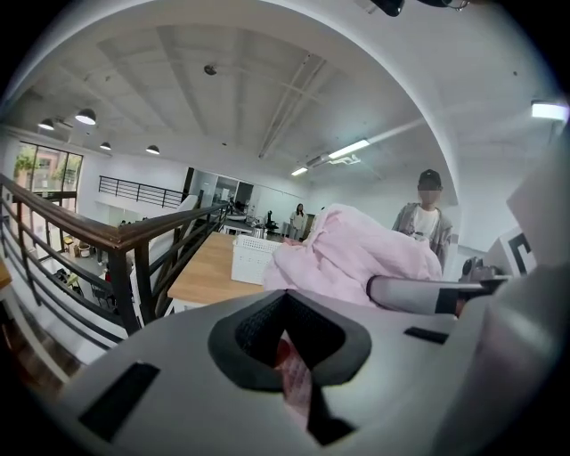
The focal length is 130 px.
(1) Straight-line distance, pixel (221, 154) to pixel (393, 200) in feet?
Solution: 22.1 ft
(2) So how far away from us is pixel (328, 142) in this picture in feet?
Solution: 11.1 ft
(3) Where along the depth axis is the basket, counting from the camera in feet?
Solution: 2.2 ft
